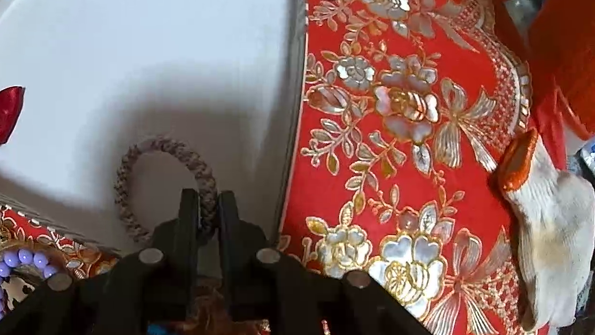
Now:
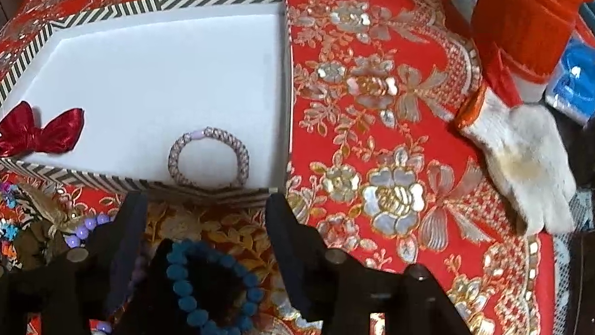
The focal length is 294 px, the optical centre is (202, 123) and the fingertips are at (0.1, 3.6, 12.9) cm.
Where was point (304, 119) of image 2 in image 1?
[310, 144]
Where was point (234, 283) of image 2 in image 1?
out of view
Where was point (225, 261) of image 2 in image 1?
out of view
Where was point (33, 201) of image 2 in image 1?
out of view
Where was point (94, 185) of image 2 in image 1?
[16, 208]
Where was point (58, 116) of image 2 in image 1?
out of view
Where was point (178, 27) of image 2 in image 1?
out of view
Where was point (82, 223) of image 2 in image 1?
[2, 256]
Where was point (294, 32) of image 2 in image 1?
[310, 5]
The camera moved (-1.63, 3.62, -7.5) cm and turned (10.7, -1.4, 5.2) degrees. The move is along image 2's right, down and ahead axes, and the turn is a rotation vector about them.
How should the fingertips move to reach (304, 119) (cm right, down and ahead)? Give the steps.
Match in image 1: (310, 144)
Lens distortion: small
Corrected for the turn = (310, 144) rotated by (-10.7, 1.4, -5.2) degrees = (326, 190)
Parallax in y = 190 − 119 = 71 px
Pixels from centre = 190 − 123 = 67 px
Depth = (focal length × move down − pixels from centre × move ahead) ÷ parallax = (294 × 3.62 − 67 × (-7.5)) ÷ 71 = (1064.28 − (-502.5)) ÷ 71 = 1566.78 ÷ 71 = 22.1 cm
Right of the camera ≈ 8.0 cm
Down from the camera ≈ -0.3 cm
From the fingertips = (right, down, depth) − fingertips = (8.0, -0.3, 22.1) − (0.1, 3.6, 12.9) = (7.9, -3.9, 9.2) cm
Between the fingers? no
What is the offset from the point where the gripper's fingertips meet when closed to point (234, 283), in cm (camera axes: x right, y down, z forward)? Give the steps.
Match in image 1: out of view, so can't triangulate
Depth by eye ≈ 14.8 cm
Right of the camera ≈ 1.8 cm
Down from the camera ≈ 9.0 cm
From the fingertips = (right, down, depth) − fingertips = (1.8, 9.0, 14.8) − (0.1, 3.6, 12.9) = (1.7, 5.4, 1.9) cm
Between the fingers? no
